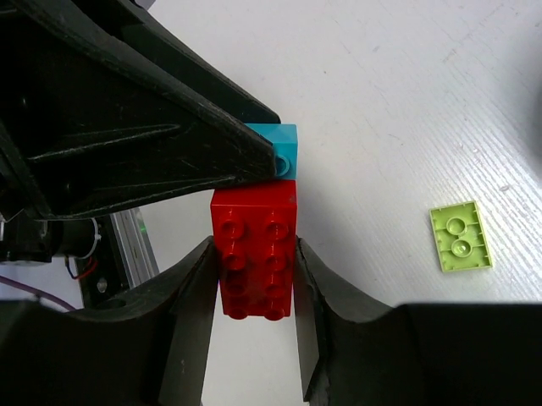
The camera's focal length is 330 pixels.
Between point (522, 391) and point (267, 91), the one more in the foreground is point (522, 391).
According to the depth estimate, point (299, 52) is 35.1 cm from the camera.
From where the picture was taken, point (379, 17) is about 31.0 cm away.
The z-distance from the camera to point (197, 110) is 10.6 cm.
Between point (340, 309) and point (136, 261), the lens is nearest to point (340, 309).
